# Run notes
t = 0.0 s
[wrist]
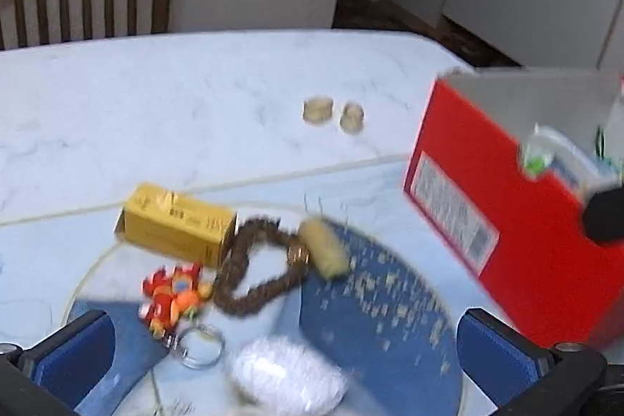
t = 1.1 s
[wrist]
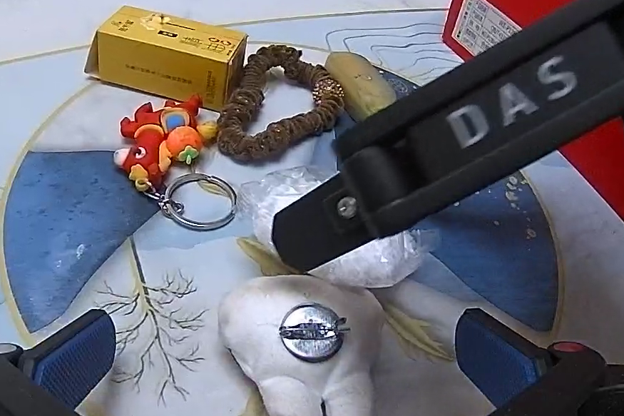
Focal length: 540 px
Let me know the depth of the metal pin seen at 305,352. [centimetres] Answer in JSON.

{"answer_cm": 14.8}

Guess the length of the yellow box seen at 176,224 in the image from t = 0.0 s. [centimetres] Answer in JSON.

{"answer_cm": 7.5}

